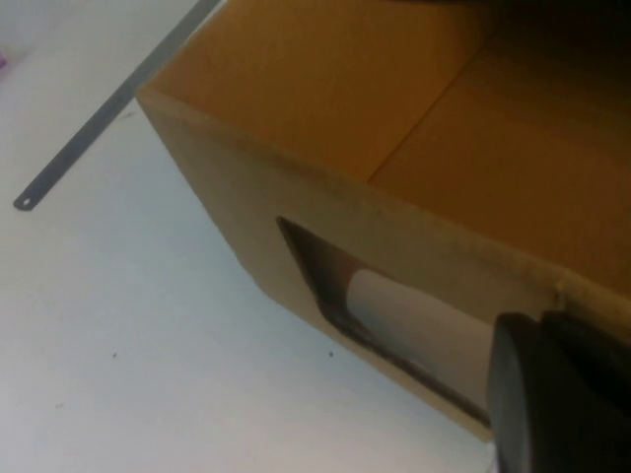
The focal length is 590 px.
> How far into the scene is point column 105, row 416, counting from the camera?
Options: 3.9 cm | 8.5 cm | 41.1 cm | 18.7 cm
41.1 cm
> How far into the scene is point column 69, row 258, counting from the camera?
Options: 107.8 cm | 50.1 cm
50.1 cm
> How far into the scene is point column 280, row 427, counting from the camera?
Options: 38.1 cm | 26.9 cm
38.1 cm
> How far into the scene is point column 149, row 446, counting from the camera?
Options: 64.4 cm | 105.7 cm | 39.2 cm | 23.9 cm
39.2 cm
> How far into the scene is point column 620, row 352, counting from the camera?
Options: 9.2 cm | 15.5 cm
9.2 cm
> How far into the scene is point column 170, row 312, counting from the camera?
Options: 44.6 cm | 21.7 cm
44.6 cm
